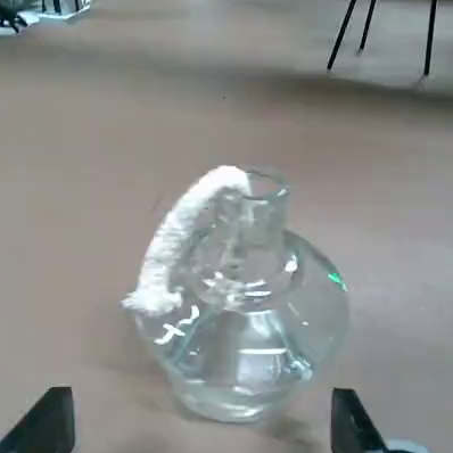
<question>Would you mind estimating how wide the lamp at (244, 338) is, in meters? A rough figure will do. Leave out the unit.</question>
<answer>0.07</answer>
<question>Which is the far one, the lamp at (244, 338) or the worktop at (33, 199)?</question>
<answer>worktop</answer>
